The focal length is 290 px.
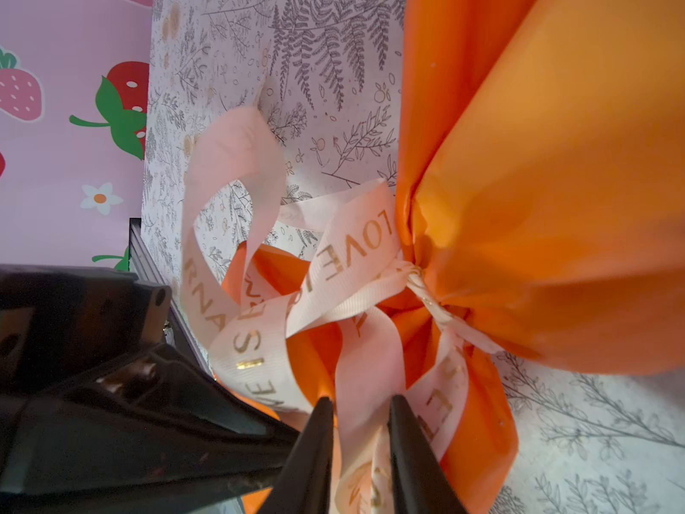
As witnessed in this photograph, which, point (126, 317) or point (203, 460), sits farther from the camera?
point (126, 317)

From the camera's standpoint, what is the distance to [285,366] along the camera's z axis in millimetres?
94

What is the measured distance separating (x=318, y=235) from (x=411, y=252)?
0.119 m

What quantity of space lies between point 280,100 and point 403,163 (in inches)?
7.23

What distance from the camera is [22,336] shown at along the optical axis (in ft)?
0.312

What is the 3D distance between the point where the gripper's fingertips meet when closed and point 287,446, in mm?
36

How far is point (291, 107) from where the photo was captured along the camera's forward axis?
0.228 m

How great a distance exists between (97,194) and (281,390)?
68.4 cm

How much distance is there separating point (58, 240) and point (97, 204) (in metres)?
0.093

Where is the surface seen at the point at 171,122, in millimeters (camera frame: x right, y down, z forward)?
(-248, -183, 432)

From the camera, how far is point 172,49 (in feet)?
1.343

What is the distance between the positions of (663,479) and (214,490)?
0.501ft

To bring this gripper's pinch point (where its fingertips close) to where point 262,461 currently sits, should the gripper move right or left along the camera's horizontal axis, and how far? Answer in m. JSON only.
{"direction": "left", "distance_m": 0.033}

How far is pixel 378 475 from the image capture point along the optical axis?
0.089 m

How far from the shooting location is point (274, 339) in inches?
3.75

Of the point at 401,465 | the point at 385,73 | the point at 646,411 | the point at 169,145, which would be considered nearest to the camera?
the point at 401,465

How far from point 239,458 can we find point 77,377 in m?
0.056

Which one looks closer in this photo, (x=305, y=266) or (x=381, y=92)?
(x=305, y=266)

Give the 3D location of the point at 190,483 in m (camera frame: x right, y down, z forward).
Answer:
(-0.048, 0.067, 0.096)

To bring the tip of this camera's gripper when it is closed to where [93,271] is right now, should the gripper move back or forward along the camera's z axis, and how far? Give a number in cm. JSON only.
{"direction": "forward", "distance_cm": 2.5}

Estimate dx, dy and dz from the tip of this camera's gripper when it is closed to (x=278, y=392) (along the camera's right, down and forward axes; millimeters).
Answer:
(-26, -6, 3)

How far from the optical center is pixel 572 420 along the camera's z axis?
11.2cm

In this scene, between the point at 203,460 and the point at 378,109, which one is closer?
the point at 203,460

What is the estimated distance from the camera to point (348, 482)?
9.0 centimetres

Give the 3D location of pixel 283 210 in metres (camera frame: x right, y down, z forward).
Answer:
(-0.047, -0.035, 0.237)

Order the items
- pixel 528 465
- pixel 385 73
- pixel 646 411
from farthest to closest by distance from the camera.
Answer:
pixel 385 73 > pixel 528 465 > pixel 646 411

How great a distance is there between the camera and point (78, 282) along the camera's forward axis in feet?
0.356
